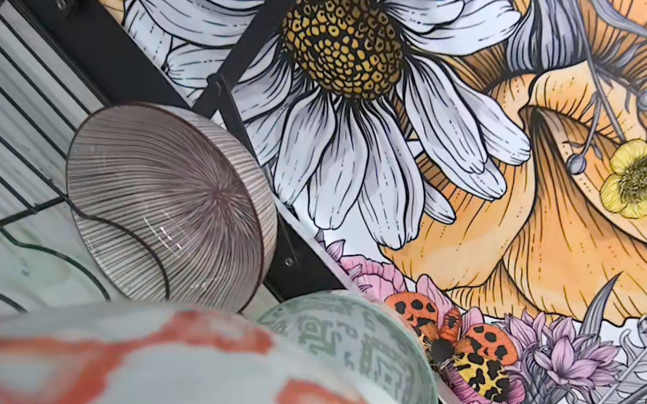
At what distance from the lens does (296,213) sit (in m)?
0.480

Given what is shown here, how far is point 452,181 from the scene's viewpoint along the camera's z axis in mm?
399

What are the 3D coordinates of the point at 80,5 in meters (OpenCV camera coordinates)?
(-0.136, -0.106, 0.348)

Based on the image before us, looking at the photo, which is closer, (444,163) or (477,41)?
(477,41)

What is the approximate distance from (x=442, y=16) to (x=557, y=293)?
0.233 m

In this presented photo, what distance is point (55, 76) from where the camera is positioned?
359mm

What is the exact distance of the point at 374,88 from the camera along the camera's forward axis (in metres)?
0.403

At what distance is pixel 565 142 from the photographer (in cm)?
34.8

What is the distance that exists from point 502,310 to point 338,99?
0.225 meters

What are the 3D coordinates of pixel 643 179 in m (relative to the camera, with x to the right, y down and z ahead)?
(0.242, -0.018, 0.330)

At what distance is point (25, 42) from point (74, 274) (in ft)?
0.478

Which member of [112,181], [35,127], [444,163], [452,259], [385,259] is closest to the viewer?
[112,181]

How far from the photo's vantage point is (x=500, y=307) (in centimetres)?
41.9

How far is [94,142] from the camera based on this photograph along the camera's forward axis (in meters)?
0.286

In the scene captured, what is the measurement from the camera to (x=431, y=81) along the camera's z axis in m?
0.380

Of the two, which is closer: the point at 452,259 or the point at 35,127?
the point at 35,127

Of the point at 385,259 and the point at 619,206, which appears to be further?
the point at 385,259

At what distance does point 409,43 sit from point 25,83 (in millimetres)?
243

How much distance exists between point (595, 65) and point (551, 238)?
0.131 metres

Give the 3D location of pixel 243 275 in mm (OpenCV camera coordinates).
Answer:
(-40, 39, 283)

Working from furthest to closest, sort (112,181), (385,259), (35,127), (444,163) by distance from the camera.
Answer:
1. (385,259)
2. (444,163)
3. (35,127)
4. (112,181)

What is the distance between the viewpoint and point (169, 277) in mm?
310

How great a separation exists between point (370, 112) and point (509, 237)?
0.501 feet
